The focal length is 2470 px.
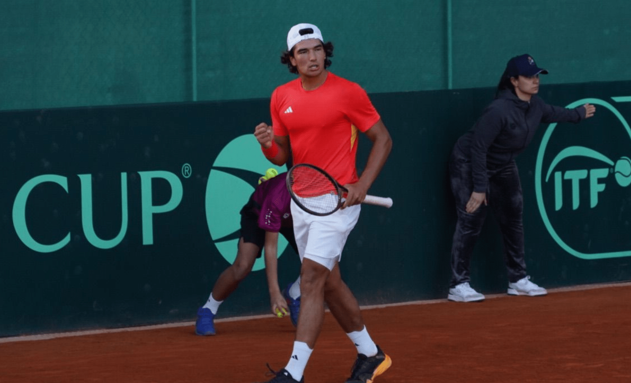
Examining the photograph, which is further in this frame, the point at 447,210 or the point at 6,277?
the point at 447,210

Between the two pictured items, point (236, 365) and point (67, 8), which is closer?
point (236, 365)

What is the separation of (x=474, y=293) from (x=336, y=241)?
24.2 ft

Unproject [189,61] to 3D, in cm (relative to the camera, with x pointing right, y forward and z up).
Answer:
(-134, 2628, 138)

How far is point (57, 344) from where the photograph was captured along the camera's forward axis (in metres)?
17.4

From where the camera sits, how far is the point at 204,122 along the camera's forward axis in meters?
19.1

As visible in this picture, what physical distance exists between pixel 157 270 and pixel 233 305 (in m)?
0.87

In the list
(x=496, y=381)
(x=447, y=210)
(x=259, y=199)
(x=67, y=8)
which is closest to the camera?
(x=496, y=381)

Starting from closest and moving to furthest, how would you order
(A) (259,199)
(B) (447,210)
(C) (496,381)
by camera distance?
(C) (496,381) → (A) (259,199) → (B) (447,210)

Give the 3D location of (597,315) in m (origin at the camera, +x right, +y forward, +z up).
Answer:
(2.15, 18.90, -0.95)

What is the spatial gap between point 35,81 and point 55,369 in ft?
33.4

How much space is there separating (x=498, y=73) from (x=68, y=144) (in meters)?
11.6

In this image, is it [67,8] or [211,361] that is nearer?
[211,361]

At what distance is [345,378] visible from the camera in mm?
14498

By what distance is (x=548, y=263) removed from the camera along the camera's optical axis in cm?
2172

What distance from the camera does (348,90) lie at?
13473 millimetres

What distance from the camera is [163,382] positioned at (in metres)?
14.5

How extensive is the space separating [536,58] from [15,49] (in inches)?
273

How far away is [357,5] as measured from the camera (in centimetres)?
2770

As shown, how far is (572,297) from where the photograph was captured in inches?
819

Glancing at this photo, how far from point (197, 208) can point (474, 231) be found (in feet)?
8.96

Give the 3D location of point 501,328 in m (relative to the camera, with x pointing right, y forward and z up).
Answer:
(1.34, 17.90, -0.99)

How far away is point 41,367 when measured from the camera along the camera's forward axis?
1568cm
